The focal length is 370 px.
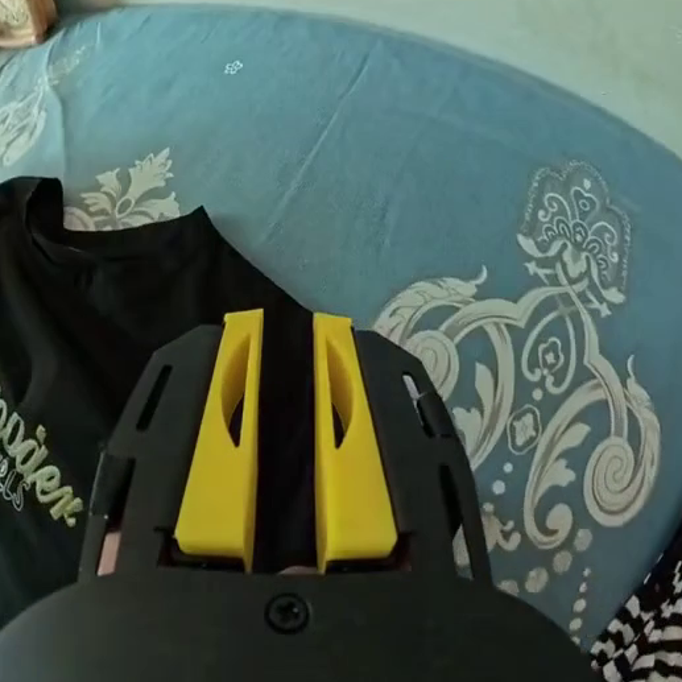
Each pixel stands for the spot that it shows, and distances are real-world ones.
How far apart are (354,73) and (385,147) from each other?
126mm

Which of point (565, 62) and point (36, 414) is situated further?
point (565, 62)

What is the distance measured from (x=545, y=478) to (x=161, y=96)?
1.937ft

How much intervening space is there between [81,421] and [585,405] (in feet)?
1.41

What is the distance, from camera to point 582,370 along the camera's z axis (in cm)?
27.2

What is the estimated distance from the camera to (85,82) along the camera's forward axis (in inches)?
16.68

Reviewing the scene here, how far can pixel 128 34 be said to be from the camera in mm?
450

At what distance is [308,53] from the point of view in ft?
1.25

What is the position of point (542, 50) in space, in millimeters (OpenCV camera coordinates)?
(256, -340, 330)

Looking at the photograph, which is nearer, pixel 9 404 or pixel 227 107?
pixel 9 404

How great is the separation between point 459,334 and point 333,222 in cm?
14.4

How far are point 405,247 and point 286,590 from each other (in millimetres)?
290

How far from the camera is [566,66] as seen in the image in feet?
1.08

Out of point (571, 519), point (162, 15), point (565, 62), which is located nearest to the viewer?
point (571, 519)

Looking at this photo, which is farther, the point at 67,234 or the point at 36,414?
the point at 67,234

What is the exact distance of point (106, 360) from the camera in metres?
0.29

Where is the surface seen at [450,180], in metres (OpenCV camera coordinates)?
(0.105, -0.148, 0.321)

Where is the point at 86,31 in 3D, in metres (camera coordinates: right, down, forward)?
(-0.511, -0.657, 0.485)

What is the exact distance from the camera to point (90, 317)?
11.90 inches

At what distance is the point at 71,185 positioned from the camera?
35.9cm

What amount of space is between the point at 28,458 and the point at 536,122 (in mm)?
632

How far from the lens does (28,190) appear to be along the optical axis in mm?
349

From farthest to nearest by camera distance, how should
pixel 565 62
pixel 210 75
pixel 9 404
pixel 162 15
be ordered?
pixel 162 15, pixel 210 75, pixel 565 62, pixel 9 404
